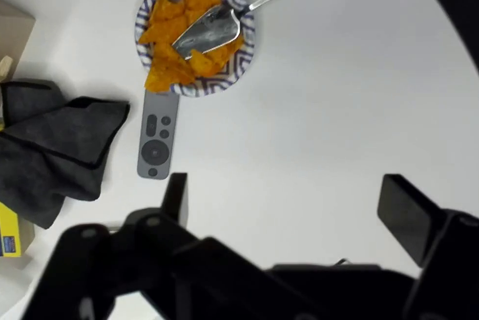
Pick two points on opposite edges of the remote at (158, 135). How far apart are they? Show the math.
True span ≈ 4.8 cm
Edges: (140, 133), (174, 137)
Span in pixels = √((174 − 140)² + (137 − 133)²) = 34 px
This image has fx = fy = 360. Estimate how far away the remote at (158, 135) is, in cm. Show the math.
Depth = focal length × true span / span in pixels = 360 × 4.8 / 34 = 50.8 cm
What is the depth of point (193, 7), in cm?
43.5
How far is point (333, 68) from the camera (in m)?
0.510
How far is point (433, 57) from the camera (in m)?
0.518
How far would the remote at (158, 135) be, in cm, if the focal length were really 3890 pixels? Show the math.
Depth = focal length × true span / span in pixels = 3890 × 4.8 / 34 = 549.2 cm
